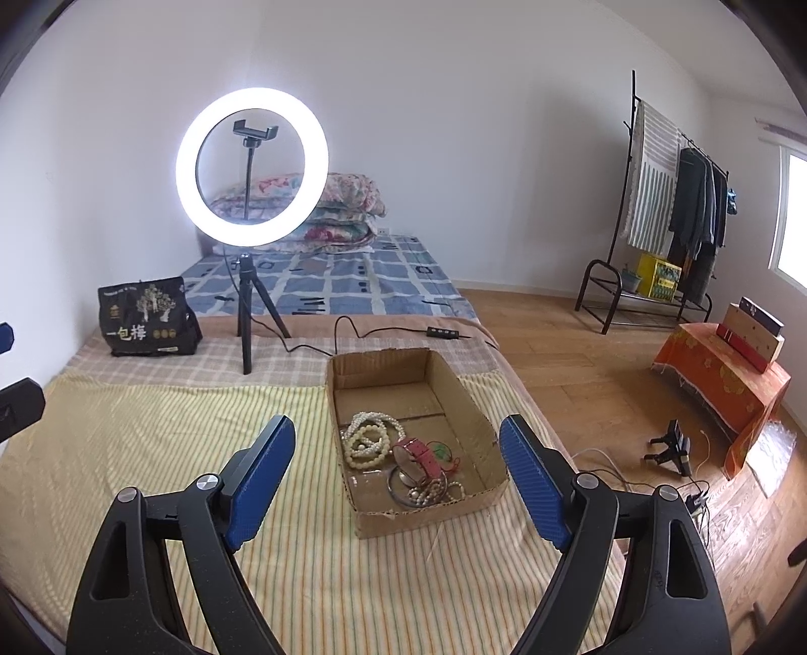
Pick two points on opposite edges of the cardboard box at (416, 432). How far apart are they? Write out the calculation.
True size: about 18.5 cm
Edges: (337, 451), (485, 416)
Size in the image = sqrt((485 - 337)^2 + (451 - 416)^2) = 152 px
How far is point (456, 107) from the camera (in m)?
1.33
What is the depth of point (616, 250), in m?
1.58
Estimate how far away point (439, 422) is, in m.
0.42
